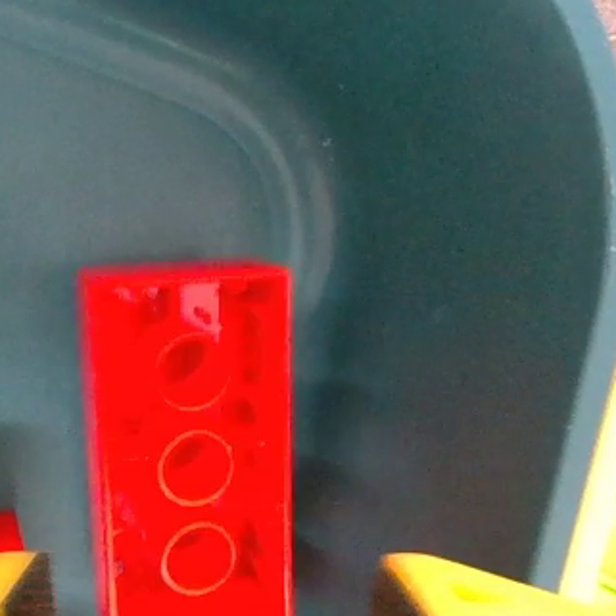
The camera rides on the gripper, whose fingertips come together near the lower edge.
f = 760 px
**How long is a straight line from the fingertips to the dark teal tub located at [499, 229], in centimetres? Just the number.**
7

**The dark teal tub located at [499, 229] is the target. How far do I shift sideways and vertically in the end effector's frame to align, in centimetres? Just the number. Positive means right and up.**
(4, 3)

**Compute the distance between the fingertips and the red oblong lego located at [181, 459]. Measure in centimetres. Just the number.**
3

